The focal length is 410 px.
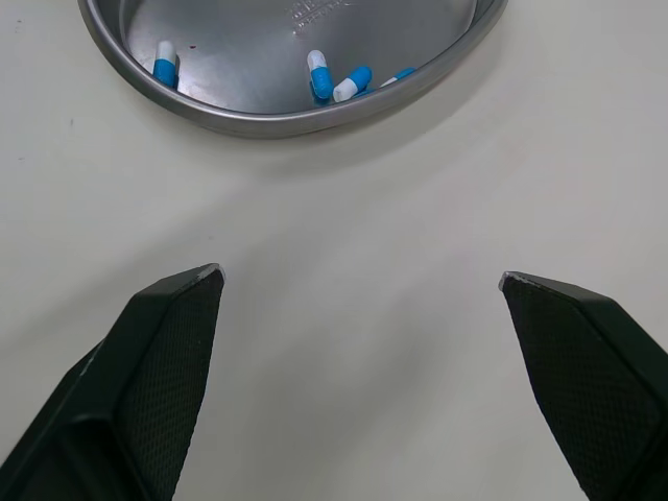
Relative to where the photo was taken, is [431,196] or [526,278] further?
[431,196]

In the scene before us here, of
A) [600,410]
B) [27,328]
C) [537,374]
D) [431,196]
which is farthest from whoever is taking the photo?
[431,196]

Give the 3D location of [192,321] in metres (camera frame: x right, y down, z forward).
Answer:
(-0.027, 0.013, 0.078)

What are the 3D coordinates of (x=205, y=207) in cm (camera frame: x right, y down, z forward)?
(-4.7, -1.7, 14.7)

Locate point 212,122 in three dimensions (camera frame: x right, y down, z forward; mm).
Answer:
(-41, -45, 138)

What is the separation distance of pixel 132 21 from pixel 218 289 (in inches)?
4.96

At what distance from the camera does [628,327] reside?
2.63 inches

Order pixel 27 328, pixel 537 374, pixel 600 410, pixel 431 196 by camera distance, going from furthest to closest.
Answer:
pixel 431 196 > pixel 27 328 > pixel 537 374 > pixel 600 410

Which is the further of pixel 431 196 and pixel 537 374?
pixel 431 196

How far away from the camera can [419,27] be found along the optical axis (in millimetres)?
179

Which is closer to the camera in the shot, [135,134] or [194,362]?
[194,362]

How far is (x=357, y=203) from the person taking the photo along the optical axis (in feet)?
0.512

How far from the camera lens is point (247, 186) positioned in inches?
5.97

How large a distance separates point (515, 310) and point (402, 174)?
0.081 m

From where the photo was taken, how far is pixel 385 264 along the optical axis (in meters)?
0.151

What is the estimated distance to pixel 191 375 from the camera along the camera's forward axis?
0.076 meters

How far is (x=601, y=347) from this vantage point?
0.212ft

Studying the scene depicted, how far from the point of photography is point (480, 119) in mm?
173

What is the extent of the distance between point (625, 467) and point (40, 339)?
15.7 cm

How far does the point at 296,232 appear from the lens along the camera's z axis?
15.0cm

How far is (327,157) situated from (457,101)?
0.064 meters

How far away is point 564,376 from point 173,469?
0.071 metres

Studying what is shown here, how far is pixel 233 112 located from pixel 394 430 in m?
0.117
